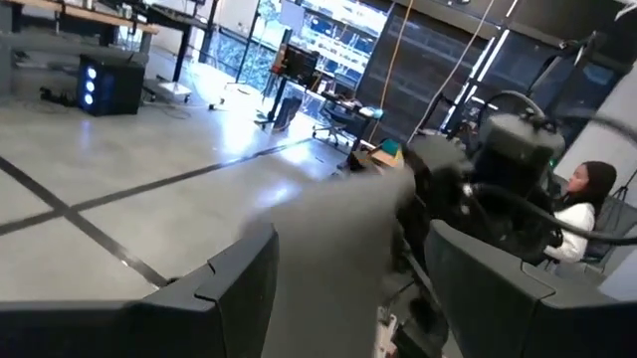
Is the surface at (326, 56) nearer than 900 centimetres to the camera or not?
yes

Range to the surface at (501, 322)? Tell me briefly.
Approximately 7 centimetres.

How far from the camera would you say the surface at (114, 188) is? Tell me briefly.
About 212 centimetres from the camera.

